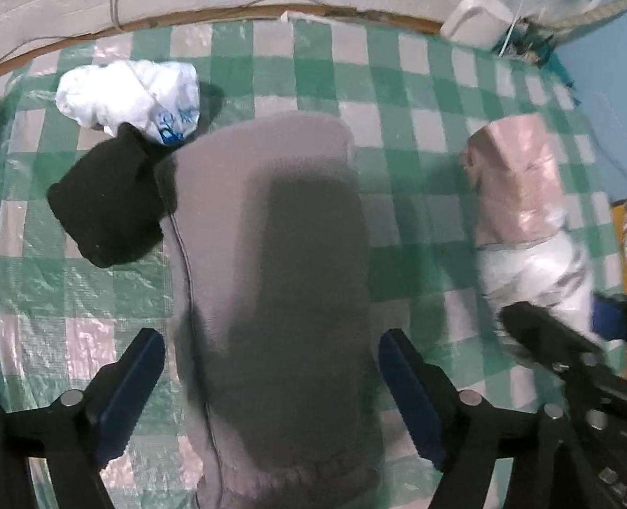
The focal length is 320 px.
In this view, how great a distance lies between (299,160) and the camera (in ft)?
0.486

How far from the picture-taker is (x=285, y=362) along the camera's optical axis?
0.437 ft

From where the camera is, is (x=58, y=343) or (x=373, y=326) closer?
(x=58, y=343)

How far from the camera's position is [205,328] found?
0.453 ft

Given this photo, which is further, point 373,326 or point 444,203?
point 444,203

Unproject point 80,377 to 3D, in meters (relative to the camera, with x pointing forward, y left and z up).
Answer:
(0.135, 0.126, -0.071)

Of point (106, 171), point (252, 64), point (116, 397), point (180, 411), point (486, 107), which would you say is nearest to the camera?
point (116, 397)

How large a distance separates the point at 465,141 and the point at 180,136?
0.724 ft

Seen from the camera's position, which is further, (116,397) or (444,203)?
(444,203)

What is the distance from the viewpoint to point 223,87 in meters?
0.190

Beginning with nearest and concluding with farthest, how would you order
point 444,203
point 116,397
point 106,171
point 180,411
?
point 116,397 < point 106,171 < point 180,411 < point 444,203

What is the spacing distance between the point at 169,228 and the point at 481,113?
0.276m

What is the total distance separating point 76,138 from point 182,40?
0.102 m

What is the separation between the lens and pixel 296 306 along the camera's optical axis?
138 mm

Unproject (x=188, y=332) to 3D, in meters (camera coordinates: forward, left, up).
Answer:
(0.144, 0.059, -0.038)

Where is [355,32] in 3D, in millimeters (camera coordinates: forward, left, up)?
(211, -39, 174)

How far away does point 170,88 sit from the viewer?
14.2cm

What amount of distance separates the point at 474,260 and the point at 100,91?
0.887 feet

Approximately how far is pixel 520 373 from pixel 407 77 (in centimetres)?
25.7

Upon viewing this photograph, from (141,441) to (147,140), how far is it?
0.561 feet

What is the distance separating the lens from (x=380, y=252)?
20.7cm

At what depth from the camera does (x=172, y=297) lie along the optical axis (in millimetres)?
165

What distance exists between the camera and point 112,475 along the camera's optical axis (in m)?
0.127
